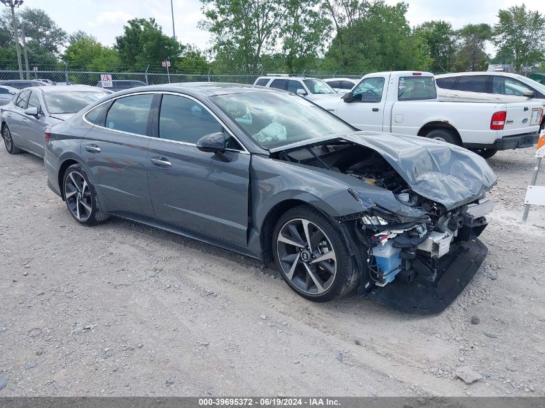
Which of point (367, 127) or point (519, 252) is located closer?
point (519, 252)

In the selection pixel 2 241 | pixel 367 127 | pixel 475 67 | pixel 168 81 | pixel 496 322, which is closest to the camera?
pixel 496 322

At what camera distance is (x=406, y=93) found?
9531mm

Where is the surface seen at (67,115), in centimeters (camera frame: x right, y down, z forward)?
(-388, -168, 858)

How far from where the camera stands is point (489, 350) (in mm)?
3064

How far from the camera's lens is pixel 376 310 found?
3619mm

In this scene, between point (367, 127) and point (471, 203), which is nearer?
point (471, 203)

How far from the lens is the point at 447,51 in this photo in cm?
7069

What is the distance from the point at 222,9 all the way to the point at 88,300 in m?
29.1

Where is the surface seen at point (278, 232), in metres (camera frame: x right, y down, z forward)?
(0.05, 0.23, 3.75)

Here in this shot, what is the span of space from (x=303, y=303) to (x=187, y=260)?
1433mm

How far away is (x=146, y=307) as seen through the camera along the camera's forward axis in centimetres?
374

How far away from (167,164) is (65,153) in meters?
1.88

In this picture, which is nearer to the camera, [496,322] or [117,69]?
[496,322]

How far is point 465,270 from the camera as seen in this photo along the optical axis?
12.5 ft

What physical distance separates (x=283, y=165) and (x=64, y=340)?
2.12m

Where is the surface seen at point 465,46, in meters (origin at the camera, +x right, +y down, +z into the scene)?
(29.71, -24.24, 69.81)

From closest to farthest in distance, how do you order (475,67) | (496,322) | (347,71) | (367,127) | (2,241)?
(496,322)
(2,241)
(367,127)
(347,71)
(475,67)

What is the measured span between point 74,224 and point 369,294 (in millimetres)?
4005

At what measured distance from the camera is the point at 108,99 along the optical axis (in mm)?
5305

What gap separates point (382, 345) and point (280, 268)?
1058 mm

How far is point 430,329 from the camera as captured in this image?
332cm

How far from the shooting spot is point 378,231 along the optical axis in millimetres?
3289
